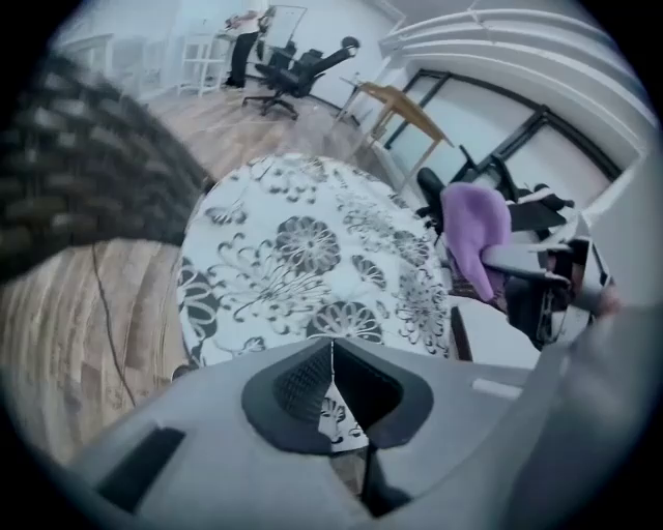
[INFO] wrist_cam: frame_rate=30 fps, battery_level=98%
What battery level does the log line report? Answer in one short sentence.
The log line reports a battery level of 98%.

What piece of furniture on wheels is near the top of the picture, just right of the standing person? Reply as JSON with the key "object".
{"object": "office chair"}

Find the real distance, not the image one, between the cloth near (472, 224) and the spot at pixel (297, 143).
144.4 cm.

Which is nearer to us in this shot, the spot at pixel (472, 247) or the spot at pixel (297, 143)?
The spot at pixel (472, 247).

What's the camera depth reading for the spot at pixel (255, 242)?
13.4 cm.

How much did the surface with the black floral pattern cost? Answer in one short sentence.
I can't tell its price from the photo.

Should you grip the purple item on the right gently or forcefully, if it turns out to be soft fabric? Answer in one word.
Gently

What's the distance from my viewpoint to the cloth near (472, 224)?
14.5 cm.

